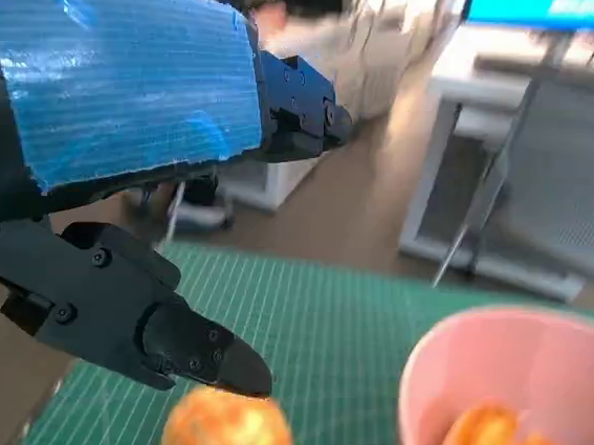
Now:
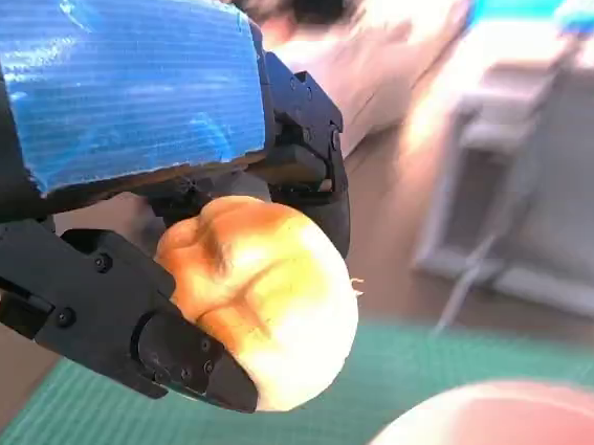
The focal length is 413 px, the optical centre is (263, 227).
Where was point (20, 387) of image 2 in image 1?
hidden
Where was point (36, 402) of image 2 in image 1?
hidden
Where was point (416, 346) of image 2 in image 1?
[412, 299]
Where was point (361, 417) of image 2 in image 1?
[369, 350]
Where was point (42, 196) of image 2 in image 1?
on the gripper
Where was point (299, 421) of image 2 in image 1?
[317, 352]
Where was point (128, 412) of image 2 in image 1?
hidden
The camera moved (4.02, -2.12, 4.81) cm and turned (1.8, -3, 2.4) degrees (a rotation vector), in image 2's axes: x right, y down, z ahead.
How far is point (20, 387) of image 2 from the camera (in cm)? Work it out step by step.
Match in image 1: hidden, so can't triangulate
Depth by eye ~ 29.1 cm
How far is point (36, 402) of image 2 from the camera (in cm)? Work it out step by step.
Match in image 1: hidden, so can't triangulate
Depth by eye ~ 28.2 cm
